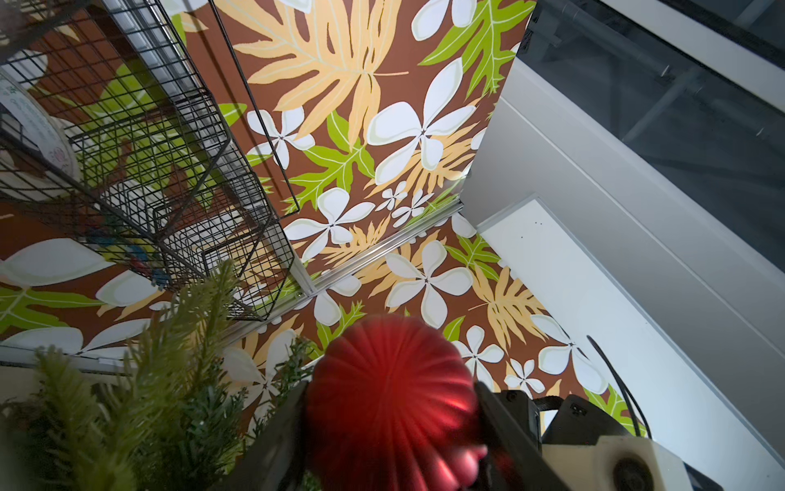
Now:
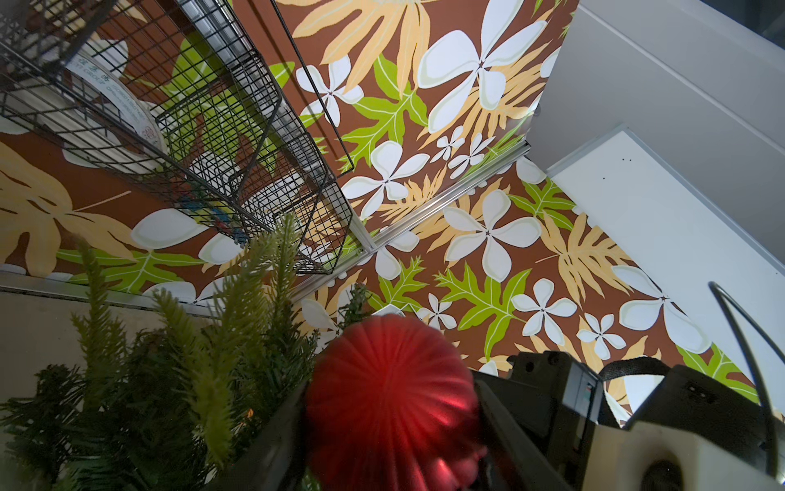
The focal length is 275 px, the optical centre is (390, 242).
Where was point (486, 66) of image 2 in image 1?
[427, 134]
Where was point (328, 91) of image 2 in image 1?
[279, 135]
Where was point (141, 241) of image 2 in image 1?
[14, 276]
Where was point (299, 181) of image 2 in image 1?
[238, 219]
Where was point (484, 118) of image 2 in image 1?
[425, 177]
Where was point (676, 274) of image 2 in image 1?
[579, 322]
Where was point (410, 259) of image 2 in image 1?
[351, 304]
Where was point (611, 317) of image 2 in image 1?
[532, 362]
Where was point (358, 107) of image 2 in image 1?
[308, 153]
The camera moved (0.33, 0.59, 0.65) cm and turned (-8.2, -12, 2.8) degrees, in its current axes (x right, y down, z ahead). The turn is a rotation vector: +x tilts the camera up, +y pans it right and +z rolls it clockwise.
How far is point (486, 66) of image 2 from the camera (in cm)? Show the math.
In image 1: (427, 134)
Lens distortion: small, but non-square pixels can throw off triangulation
Depth ≈ 50.5 cm
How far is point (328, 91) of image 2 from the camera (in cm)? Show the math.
In image 1: (279, 135)
Lens distortion: small, but non-square pixels can throw off triangulation
Depth ≈ 38.8 cm
